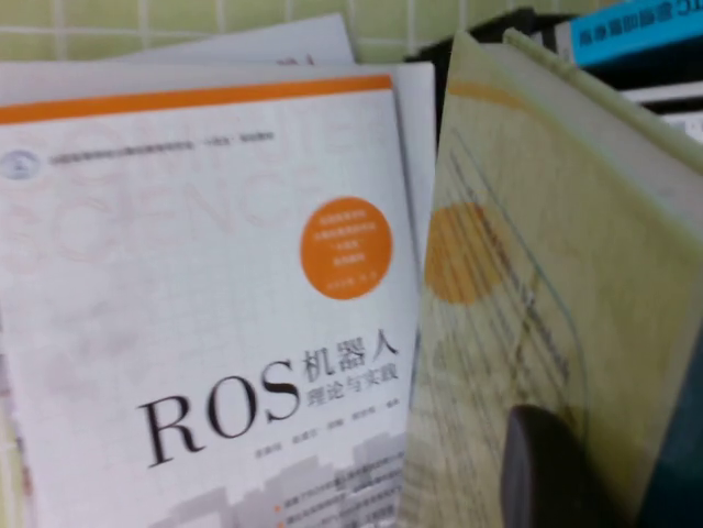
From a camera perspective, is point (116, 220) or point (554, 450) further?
point (116, 220)

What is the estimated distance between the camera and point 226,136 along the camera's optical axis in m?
0.31

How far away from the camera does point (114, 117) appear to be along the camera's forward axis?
290mm

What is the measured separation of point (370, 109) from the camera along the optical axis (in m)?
0.35

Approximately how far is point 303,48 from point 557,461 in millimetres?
306

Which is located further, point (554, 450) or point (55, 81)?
point (55, 81)

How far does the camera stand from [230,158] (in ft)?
1.03

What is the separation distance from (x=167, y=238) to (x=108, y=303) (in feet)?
0.12

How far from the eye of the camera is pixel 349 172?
34.2 cm

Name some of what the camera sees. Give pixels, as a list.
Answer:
- book (527,275)

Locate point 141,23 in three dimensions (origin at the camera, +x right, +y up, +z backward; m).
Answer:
(-0.099, 0.121, -0.328)

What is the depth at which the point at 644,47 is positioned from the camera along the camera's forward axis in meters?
0.27

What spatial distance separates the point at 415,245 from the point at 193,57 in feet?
0.49

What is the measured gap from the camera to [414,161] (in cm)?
36.4

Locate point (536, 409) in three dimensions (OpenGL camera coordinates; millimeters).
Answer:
(32, -23, -111)

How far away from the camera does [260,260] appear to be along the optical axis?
32.2 cm

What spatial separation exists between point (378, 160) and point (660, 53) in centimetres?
13.9
